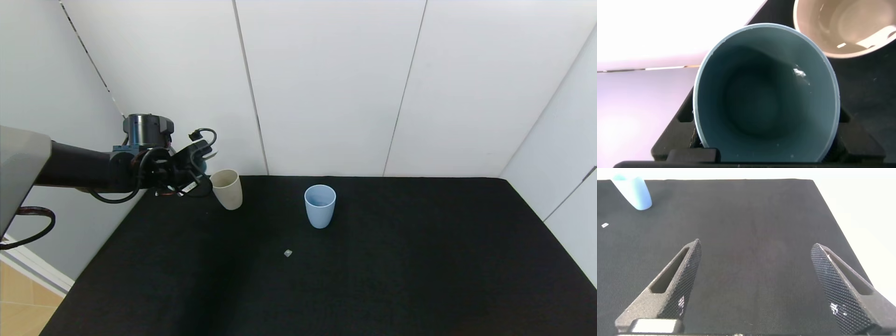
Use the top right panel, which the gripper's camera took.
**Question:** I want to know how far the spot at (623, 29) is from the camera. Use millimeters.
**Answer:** approx. 244 mm

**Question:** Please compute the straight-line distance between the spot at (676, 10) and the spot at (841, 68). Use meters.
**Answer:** approx. 0.26 m

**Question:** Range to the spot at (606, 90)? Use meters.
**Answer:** approx. 0.30 m

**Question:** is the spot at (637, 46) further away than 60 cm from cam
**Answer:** no

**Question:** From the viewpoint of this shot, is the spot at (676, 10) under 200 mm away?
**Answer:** no

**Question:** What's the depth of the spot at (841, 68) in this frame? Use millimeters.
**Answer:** approx. 199 mm

